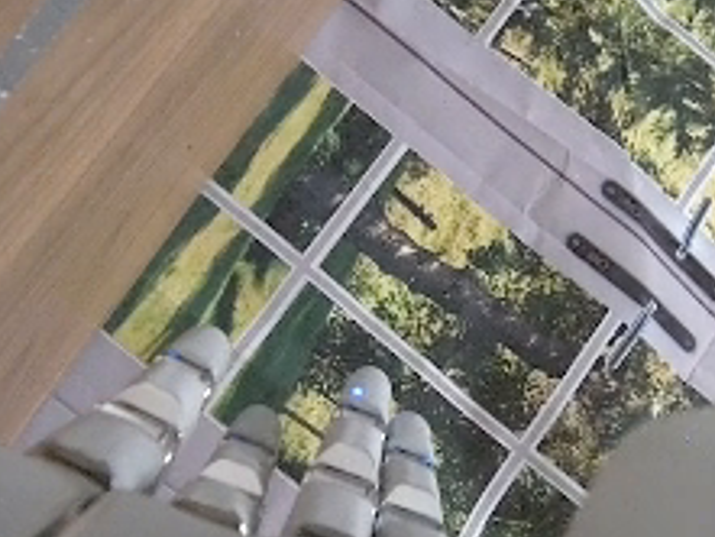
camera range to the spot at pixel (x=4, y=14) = 235 mm
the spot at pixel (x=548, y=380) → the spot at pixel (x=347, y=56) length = 267 mm
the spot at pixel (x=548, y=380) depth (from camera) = 511 mm
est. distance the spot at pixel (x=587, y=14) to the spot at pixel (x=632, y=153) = 111 mm
